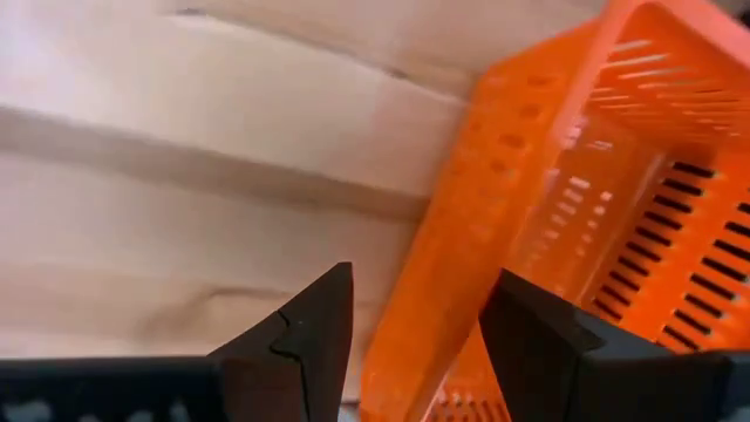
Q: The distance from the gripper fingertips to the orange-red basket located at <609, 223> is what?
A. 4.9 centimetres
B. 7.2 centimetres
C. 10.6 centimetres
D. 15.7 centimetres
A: C.
